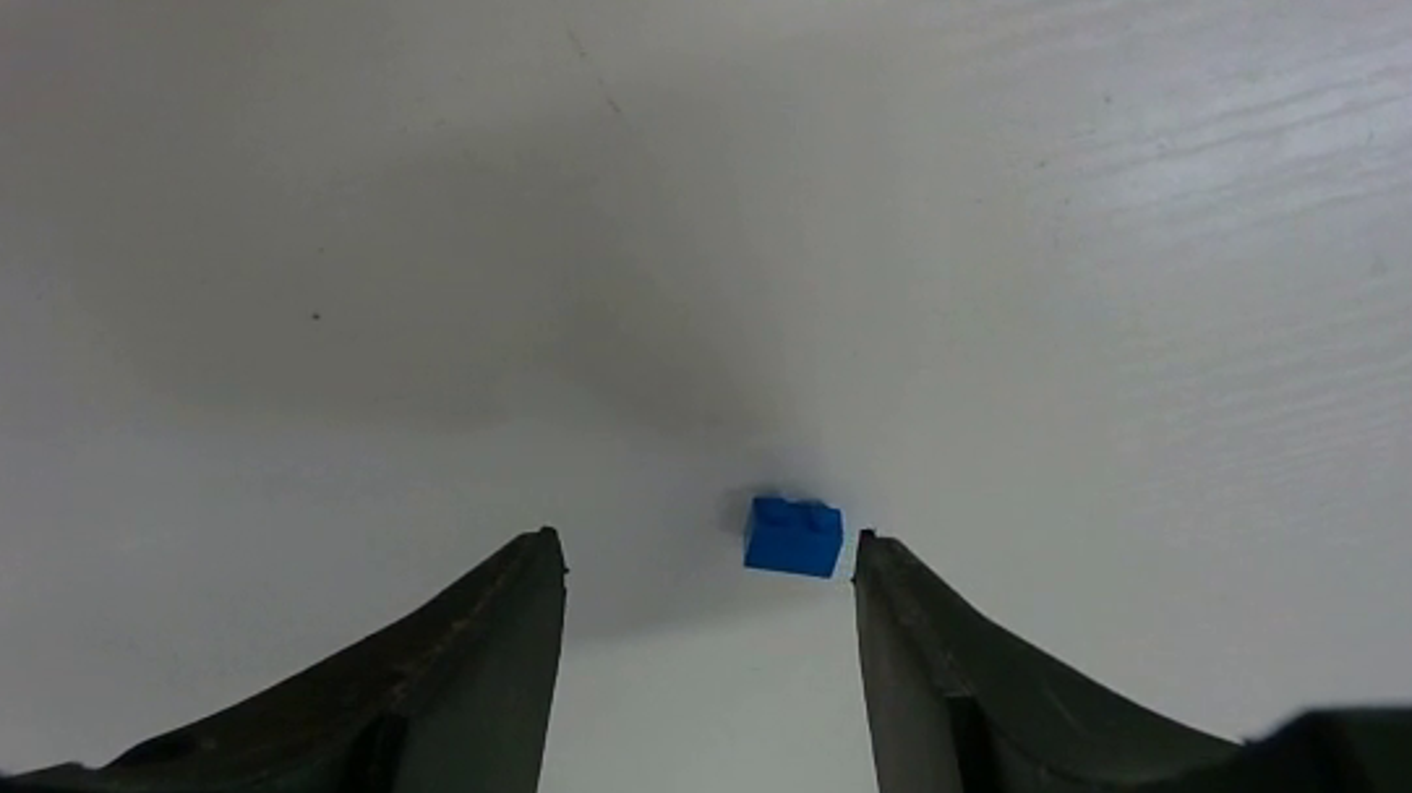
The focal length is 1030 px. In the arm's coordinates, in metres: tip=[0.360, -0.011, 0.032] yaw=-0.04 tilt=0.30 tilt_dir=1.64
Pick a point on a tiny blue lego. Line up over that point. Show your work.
Tiny blue lego: at (797, 536)
Going straight down, the gripper lands at: (713, 459)
Gap right in the picture ≈ 0.014 m
Gap up in the picture ≈ -0.012 m
Picture right, in the arm's axes = (cos(yaw), sin(yaw)) = (cos(-0.04), sin(-0.04)) = (0.999, -0.040)
Picture up, in the arm's axes = (-sin(yaw), cos(yaw)) = (0.040, 0.999)
Move = gap right × picture right + gap up × picture up = 0.014 × (0.999, -0.040) + (-0.012) × (0.040, 0.999) = (0.014, -0.013) m
Goal = tip + move = (0.360, -0.011) + (0.014, -0.013) = (0.374, -0.024) m
Distance to move = √(0.014² + (-0.013)²) = 0.019 m
Lined up to begin with (within 0.02 m)? 0.019 < 0.02, so yes
